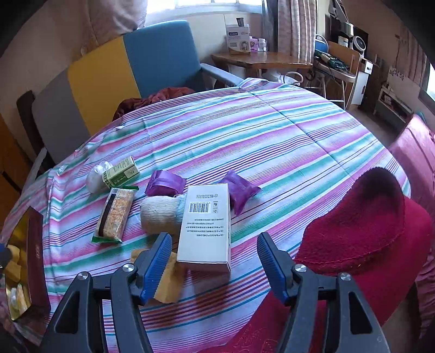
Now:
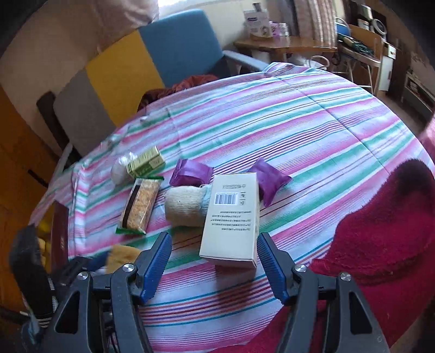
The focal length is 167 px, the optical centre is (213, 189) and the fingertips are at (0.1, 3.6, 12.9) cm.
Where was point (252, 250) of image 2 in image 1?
[226, 254]
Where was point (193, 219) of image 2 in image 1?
[168, 227]
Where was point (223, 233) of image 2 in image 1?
[198, 238]
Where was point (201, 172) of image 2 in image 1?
[175, 182]
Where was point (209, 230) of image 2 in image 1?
[185, 236]
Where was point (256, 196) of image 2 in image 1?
[227, 205]
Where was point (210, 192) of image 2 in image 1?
[184, 201]
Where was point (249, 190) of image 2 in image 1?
[221, 200]
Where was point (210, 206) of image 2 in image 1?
[184, 214]
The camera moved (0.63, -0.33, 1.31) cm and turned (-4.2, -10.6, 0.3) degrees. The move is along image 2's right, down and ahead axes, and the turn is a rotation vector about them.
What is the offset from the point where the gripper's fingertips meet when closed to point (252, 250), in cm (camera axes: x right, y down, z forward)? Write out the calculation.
Same point in image 1: (226, 254)
Lens distortion: small
With the camera's turn undone = (226, 254) rotated by (4.2, 10.6, -0.3) degrees = (257, 242)
Shift in y = 242 - 250 = -8 px, too small to triangulate
Depth ~ 13.4 cm
Right of the camera ~ 3.3 cm
Down from the camera ~ 5.2 cm
Offset = (right, down, depth) - fingertips = (3.3, 5.2, 13.4) - (0.1, 3.6, 12.9) = (3.2, 1.6, 0.5) cm
Between the fingers? maybe
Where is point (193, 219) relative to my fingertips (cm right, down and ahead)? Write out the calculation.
Same point in image 1: (168, 227)
Lens distortion: small
With the camera's turn undone = (168, 227) rotated by (4.2, 10.6, -0.3) degrees = (200, 213)
Shift in x = 200 - 193 = 7 px, too small to triangulate
Depth ~ 19.4 cm
Right of the camera ~ -2.5 cm
Down from the camera ~ 3.6 cm
Offset = (right, down, depth) - fingertips = (-2.5, 3.6, 19.4) - (0.1, 3.6, 12.9) = (-2.6, 0.0, 6.5) cm
Between the fingers? no
